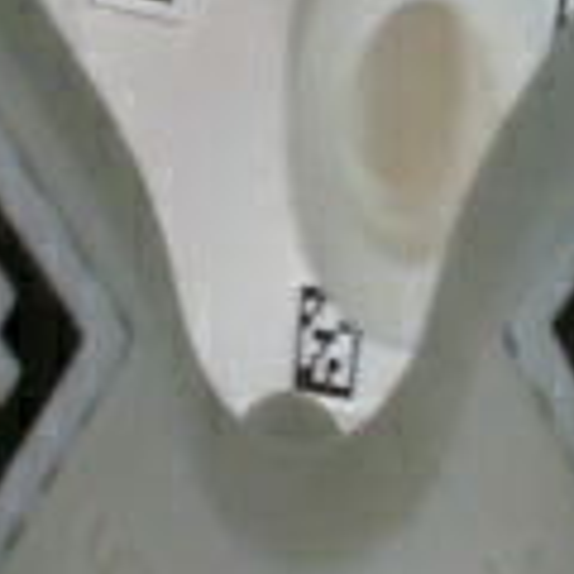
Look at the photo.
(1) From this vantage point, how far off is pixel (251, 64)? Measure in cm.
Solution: 21.5 cm.
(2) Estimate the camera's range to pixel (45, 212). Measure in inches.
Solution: 2.2 in.
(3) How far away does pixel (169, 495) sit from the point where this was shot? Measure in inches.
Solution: 2.5 in.
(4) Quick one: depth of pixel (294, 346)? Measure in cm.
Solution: 23.3 cm.
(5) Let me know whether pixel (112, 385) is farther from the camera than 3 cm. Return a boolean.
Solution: True
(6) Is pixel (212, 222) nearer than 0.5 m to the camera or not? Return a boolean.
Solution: True
